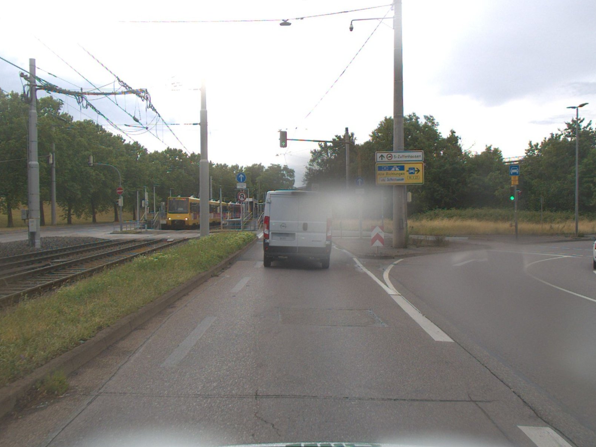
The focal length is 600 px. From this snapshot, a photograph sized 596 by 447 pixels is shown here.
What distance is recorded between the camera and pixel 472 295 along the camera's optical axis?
11.9m

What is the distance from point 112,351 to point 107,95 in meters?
20.2

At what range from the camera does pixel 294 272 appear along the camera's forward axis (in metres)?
15.6

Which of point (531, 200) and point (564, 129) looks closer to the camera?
point (531, 200)

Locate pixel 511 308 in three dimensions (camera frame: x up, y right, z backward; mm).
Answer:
(-1400, 3673, -10320)

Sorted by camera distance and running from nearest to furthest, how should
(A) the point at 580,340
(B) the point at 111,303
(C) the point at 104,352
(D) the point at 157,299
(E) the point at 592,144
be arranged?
(C) the point at 104,352, (A) the point at 580,340, (B) the point at 111,303, (D) the point at 157,299, (E) the point at 592,144

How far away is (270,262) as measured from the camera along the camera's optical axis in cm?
1705

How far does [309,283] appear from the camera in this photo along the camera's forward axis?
13.5 metres

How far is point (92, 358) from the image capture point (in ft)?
20.4

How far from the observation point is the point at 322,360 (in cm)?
647

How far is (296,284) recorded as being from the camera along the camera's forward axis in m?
13.1

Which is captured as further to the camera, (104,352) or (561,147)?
(561,147)

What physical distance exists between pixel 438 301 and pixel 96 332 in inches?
249

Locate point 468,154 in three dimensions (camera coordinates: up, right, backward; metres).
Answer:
(7.72, 20.08, -70.86)

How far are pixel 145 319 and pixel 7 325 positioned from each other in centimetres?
181

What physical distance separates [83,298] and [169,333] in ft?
7.55

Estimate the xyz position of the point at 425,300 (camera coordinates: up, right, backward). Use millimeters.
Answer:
(-1343, 2327, -10952)

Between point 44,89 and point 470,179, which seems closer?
point 44,89

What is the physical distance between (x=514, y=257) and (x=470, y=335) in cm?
1788

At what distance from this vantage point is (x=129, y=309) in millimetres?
8407

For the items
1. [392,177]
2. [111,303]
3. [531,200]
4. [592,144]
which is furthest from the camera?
[592,144]

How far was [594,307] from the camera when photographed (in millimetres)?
10482

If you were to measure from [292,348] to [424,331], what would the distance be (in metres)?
2.10
